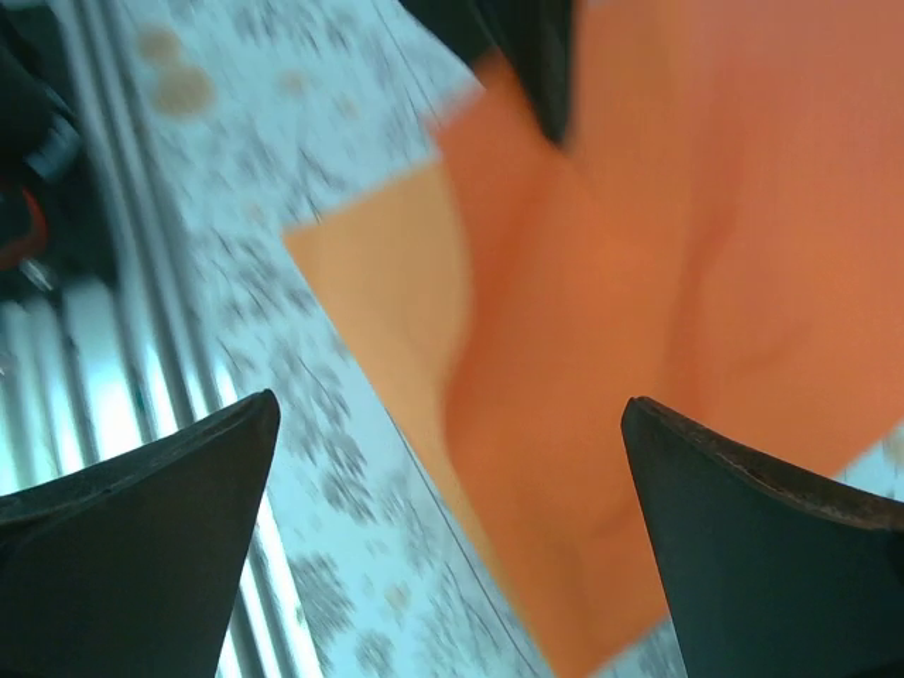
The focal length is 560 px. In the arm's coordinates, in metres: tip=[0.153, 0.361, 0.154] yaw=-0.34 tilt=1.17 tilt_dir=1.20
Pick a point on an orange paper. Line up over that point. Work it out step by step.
Orange paper: at (698, 260)
Going straight down, the gripper lands at: (437, 456)
Offset right in the image ≈ 0.150 m
Offset up in the image ≈ 0.112 m
Image right, in the arm's axes = (cos(yaw), sin(yaw)) = (cos(-0.34), sin(-0.34)) = (0.943, -0.333)
Image up, in the arm's axes = (-sin(yaw), cos(yaw)) = (0.333, 0.943)
Move = offset right · image right + offset up · image up = 0.150 · (0.943, -0.333) + 0.112 · (0.333, 0.943) = (0.179, 0.056) m
Target = tip + move = (0.153, 0.361) + (0.179, 0.056) = (0.332, 0.417) m
Distance to move = √(0.179² + 0.056²) = 0.188 m
Lined up already (within 0.02 m)? 0.188 ≥ 0.02, so no
